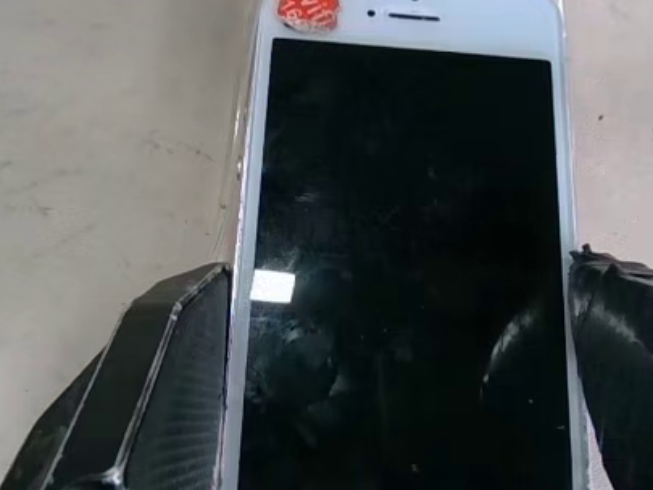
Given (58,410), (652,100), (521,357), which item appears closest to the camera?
(58,410)

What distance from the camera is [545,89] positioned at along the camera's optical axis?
0.363ft

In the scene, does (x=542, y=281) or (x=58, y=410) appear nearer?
(x=58, y=410)

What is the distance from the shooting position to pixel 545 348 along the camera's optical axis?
9.7 cm

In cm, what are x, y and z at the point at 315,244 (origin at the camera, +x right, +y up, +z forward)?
(-0.2, 0.0, 10.1)

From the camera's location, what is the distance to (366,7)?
0.362 feet

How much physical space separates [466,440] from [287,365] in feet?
0.094

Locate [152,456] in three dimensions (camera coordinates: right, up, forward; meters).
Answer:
(-0.018, -0.022, 0.065)

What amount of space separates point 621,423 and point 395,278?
37mm

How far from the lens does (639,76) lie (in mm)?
123

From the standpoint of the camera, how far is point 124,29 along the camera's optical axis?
111mm

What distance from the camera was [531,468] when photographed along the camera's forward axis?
0.305 feet

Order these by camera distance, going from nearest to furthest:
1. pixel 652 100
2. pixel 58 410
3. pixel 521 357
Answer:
1. pixel 58 410
2. pixel 521 357
3. pixel 652 100

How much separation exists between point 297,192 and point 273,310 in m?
0.019

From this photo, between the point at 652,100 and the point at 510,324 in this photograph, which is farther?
the point at 652,100

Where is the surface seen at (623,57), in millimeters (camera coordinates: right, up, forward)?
(59, 37, 123)

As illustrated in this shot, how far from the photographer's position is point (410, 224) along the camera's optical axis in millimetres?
102

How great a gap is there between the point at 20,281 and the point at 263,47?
0.056m

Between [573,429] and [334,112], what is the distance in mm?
62

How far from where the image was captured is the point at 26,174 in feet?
0.345

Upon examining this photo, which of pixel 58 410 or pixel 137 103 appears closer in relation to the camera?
pixel 58 410

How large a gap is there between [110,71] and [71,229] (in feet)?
0.092

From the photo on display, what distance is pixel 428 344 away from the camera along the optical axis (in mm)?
97
